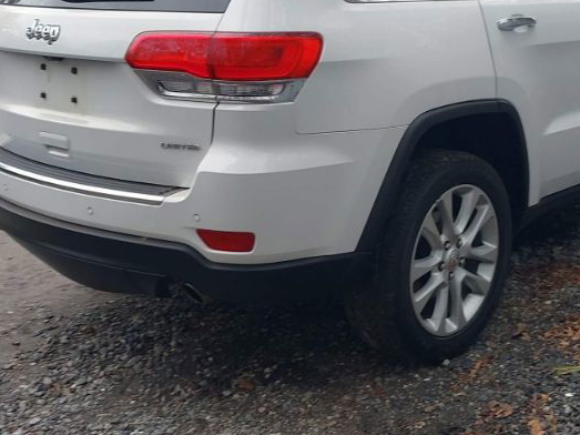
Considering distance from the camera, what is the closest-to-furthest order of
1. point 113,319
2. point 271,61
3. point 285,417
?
point 271,61 < point 285,417 < point 113,319

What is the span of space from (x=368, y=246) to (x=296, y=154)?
47 centimetres

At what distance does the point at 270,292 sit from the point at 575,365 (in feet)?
4.35

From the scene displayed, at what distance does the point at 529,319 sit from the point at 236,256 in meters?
1.61

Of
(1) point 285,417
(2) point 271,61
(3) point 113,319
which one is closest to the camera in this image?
(2) point 271,61

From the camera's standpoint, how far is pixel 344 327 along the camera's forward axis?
4117 mm

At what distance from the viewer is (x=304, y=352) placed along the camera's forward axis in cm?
393

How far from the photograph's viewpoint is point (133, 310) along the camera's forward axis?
176 inches

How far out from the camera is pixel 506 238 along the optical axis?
3.84m

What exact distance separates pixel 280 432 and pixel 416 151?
1121 millimetres

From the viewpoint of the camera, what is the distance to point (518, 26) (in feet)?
12.3

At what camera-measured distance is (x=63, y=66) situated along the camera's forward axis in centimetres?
344

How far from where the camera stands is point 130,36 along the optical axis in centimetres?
316

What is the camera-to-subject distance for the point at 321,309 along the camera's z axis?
169 inches

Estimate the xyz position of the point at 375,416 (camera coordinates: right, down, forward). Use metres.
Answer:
(0.31, 0.71, 3.43)

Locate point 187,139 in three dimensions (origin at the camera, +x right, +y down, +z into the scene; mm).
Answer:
(-326, -254, 3074)

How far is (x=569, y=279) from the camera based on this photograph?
4.49m

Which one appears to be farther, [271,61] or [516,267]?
[516,267]

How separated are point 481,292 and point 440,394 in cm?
49

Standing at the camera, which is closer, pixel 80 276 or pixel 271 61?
pixel 271 61

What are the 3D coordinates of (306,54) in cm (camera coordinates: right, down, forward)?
(5, -52, 299)

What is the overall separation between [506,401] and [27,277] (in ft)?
8.66
